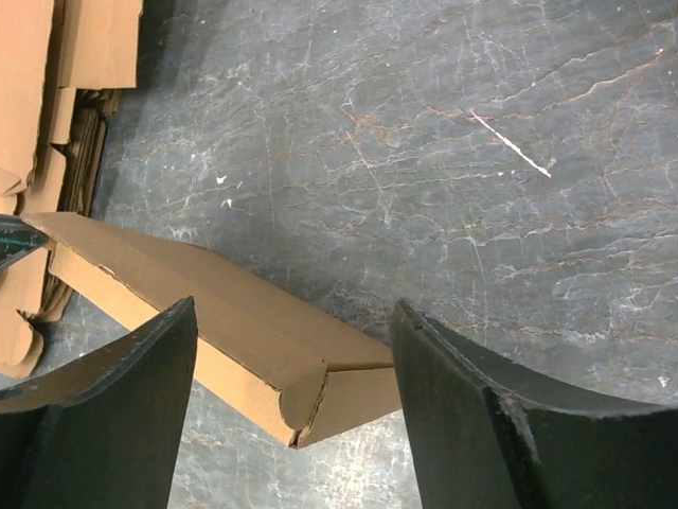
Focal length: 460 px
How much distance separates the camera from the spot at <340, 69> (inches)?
The camera is 14.3 in from the spot at <340, 69>.
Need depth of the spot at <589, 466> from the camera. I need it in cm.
I'd estimate 5.5 cm.
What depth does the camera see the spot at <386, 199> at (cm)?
32.4 cm.
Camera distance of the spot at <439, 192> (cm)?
Around 30.9 cm.
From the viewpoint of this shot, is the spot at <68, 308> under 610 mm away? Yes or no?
yes
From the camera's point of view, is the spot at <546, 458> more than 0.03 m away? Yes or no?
yes
